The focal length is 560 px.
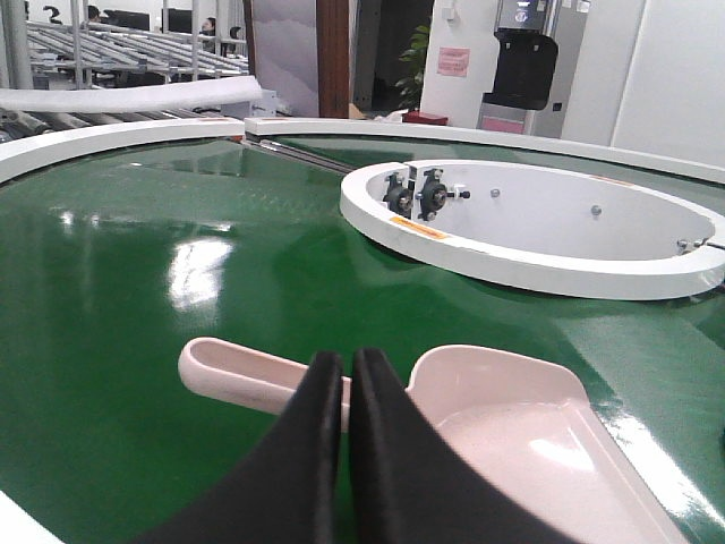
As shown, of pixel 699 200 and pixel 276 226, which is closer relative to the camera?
pixel 276 226

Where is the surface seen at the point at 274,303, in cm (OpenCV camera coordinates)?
(-7.0, 5.4, 54.7)

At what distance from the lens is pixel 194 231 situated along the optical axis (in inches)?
27.88

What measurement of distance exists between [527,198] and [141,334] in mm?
892

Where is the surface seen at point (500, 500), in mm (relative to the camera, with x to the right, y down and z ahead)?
(19, 32, 70)

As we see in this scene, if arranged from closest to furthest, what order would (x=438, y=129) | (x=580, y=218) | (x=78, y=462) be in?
(x=78, y=462), (x=580, y=218), (x=438, y=129)

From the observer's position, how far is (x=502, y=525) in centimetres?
6.3

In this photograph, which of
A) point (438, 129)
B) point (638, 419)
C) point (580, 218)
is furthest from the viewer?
point (438, 129)

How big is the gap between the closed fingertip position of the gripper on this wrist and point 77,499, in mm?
257

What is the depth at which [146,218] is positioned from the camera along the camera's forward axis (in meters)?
0.743

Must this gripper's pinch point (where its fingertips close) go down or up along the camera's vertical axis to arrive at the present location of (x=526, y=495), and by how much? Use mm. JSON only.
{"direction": "down", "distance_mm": 117}

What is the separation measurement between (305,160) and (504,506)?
1165 mm

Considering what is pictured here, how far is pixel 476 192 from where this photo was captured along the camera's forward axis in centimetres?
115.0

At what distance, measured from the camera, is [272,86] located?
2.166 metres

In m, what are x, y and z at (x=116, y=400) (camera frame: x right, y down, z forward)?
(-0.156, 0.104, 0.384)

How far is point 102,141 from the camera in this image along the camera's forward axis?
1.050 meters

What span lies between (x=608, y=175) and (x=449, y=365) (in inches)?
47.27

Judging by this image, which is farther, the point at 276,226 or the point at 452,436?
the point at 276,226

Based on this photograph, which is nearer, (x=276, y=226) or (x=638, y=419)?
(x=638, y=419)

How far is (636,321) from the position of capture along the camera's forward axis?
0.579m

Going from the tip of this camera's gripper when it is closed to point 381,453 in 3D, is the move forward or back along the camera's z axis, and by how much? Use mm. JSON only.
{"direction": "back", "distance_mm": 21}

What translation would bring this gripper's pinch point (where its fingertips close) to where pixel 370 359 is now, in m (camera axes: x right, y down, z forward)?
(0.008, 0.005, 0.053)

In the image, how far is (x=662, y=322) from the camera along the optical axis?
586 millimetres

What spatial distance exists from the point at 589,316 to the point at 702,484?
0.783ft

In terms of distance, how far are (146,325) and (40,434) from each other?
0.144m

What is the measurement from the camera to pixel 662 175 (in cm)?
146.9

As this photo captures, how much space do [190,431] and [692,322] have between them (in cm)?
52.3
